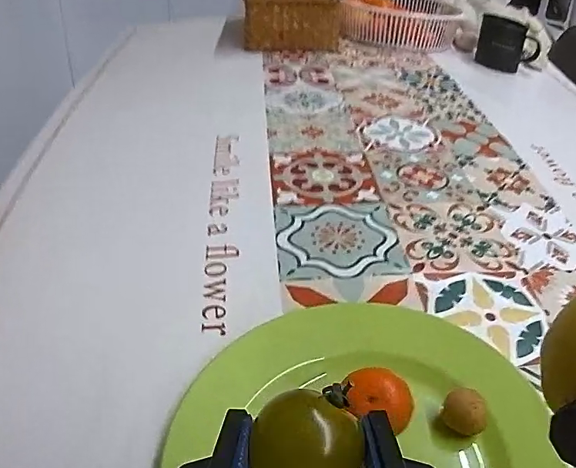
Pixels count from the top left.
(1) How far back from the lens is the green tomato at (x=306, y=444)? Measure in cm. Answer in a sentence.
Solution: The distance between the lens and the green tomato at (x=306, y=444) is 9.5 cm.
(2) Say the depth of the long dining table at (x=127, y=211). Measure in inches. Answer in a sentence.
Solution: The long dining table at (x=127, y=211) appears at a camera distance of 16.0 in.
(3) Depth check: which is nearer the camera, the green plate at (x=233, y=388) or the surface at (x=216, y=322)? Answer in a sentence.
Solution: Between the green plate at (x=233, y=388) and the surface at (x=216, y=322), the lens is nearest to the green plate at (x=233, y=388).
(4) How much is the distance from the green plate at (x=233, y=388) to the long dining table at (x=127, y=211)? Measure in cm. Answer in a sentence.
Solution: The real-world distance between the green plate at (x=233, y=388) and the long dining table at (x=127, y=211) is approximately 22.1 cm.
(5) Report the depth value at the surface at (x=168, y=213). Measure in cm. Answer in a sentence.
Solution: Looking through the camera, the surface at (x=168, y=213) is about 40.0 cm away.
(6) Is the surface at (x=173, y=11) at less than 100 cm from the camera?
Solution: no
